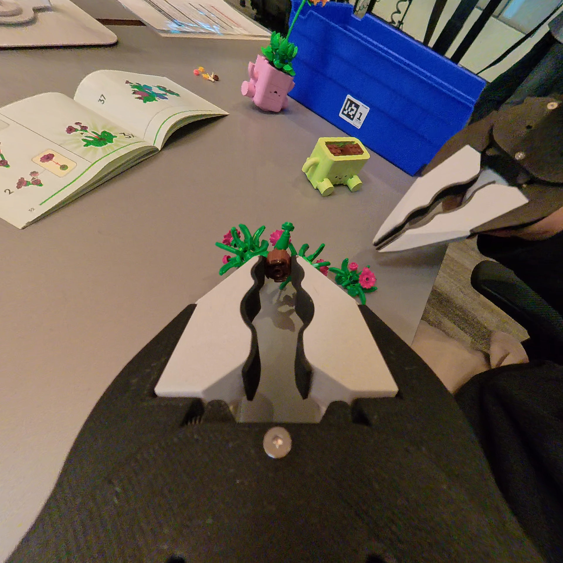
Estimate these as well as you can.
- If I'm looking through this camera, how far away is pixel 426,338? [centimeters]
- Roughly 27.1 centimeters.
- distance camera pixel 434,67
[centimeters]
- About 41.5 centimeters.
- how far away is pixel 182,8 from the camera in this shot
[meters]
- Maybe 0.471 meters.
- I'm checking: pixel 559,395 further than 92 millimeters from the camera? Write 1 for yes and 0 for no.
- 1
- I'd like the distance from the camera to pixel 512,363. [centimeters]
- The depth is 25.9 centimeters.
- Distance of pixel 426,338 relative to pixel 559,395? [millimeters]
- Looks like 103 millimeters.
